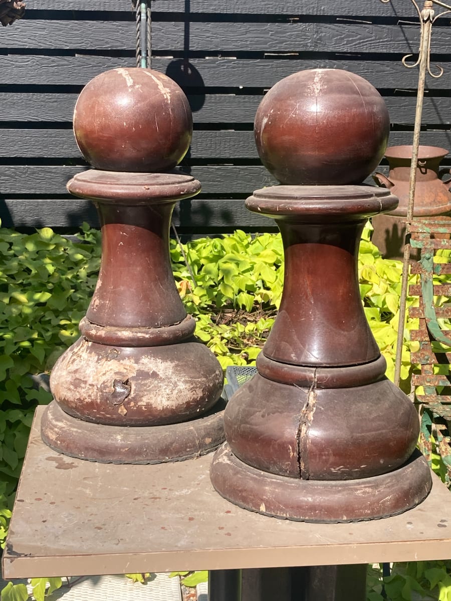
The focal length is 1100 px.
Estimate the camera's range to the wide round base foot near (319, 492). 1.56m.
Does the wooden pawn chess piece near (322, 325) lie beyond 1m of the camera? Yep.
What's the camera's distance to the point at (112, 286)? 1.84m.
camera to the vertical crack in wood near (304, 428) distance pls 1.57m.
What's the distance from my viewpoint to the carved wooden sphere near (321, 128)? 1.56m.
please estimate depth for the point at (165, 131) 1.76m.
